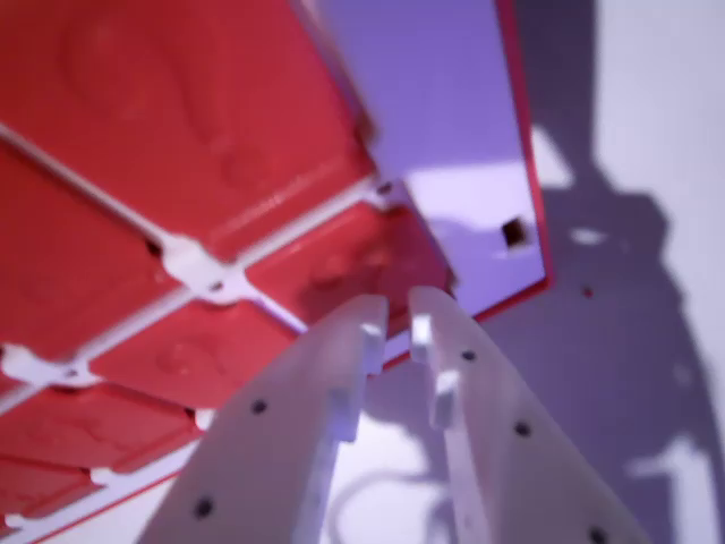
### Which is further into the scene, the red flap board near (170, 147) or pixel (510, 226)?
pixel (510, 226)

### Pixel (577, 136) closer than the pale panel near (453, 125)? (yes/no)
no

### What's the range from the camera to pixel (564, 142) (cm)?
approximately 9.3 cm

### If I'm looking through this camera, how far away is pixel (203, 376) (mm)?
approximately 58 mm

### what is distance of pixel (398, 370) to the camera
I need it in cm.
approximately 10.4 cm

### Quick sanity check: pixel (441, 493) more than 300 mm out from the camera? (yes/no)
no

